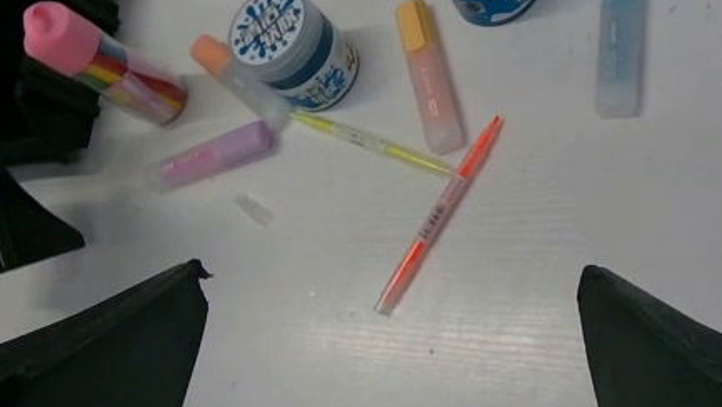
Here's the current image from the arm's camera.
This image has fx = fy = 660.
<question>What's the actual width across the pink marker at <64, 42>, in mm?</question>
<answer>38 mm</answer>
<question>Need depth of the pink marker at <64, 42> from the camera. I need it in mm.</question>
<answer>439 mm</answer>
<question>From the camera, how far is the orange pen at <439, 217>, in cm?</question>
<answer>40.9 cm</answer>
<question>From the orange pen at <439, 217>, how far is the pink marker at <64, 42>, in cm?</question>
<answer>28.0 cm</answer>
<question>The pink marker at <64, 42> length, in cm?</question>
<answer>12.9 cm</answer>
